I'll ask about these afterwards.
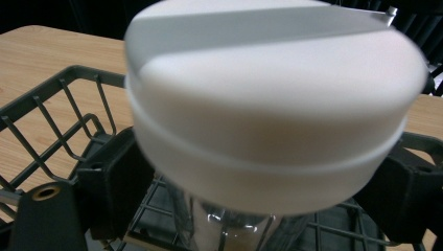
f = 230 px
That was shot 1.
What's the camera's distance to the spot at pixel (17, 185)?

around 0.135 metres

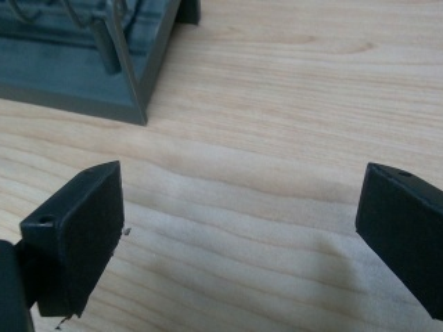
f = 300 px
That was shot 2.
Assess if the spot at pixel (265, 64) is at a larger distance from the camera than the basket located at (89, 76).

yes

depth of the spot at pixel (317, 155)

around 0.135 metres

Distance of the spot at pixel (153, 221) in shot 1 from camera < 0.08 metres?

no

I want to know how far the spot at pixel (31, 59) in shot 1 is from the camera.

around 0.359 metres

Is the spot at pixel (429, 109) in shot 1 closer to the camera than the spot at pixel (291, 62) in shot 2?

no

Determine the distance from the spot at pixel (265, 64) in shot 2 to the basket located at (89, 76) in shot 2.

around 0.095 metres

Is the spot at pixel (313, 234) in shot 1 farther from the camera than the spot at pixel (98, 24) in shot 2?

yes

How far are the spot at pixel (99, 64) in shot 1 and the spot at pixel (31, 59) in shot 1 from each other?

around 0.109 metres

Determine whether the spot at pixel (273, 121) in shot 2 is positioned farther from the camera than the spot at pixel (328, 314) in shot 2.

yes

